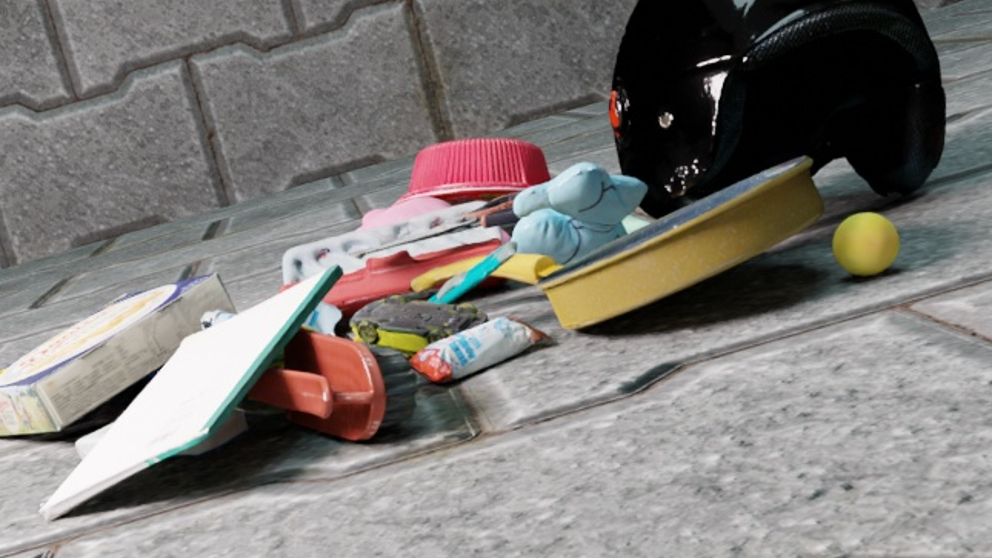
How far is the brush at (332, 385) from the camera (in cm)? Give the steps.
Edge pixels: (265, 371), (412, 410)
True size across the view ≈ 9.4 cm
Size in pixels = sqrt((412 - 265)^2 + (410 - 371)^2) = 152 px
Focal length ≈ 1410 px
Distance from the camera = focal length * true size / size in pixels = 1410 * 9.4 / 152 = 87.2 cm
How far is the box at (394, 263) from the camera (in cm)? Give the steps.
Edge pixels: (283, 288), (499, 225)
True size across the view ≈ 19.7 cm
Size in pixels = sqrt((499 - 283)^2 + (288 - 225)^2) = 225 px
Distance from the camera = focal length * true size / size in pixels = 1410 * 19.7 / 225 = 123.5 cm
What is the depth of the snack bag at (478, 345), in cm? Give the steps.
Edge pixels: (418, 373), (533, 327)
True size across the view ≈ 8.2 cm
Size in pixels = sqrt((533 - 418)^2 + (373 - 327)^2) = 124 px
Distance from the camera = focal length * true size / size in pixels = 1410 * 8.2 / 124 = 93.2 cm
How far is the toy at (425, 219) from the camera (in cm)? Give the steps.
Edge pixels: (358, 230), (510, 201)
True size across the view ≈ 15.0 cm
Size in pixels = sqrt((510 - 358)^2 + (230 - 201)^2) = 155 px
Distance from the camera = focal length * true size / size in pixels = 1410 * 15.0 / 155 = 136.5 cm
